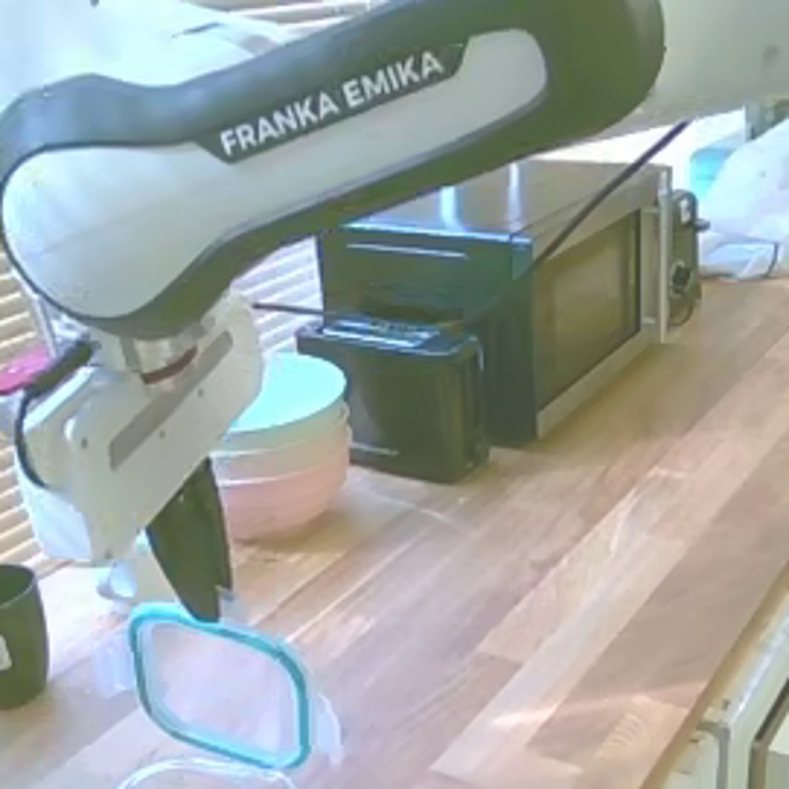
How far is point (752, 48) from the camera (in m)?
0.37
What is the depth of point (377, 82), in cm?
36.9
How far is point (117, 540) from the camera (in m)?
0.56
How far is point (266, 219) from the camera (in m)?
0.40
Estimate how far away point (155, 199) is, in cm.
40.0
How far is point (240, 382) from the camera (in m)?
0.67
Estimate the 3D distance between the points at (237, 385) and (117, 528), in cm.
13.9
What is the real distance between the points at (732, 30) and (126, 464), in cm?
34.6
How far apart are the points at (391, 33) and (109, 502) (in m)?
0.28
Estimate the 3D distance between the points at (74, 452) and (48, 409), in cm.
2.4
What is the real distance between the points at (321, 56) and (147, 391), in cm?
25.3
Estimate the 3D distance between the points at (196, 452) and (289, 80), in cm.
28.9
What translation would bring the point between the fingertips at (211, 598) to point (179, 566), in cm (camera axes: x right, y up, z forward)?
-1.2, 2.1, -3.0
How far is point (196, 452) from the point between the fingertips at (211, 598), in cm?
10.2
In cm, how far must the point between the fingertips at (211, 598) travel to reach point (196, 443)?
10.6
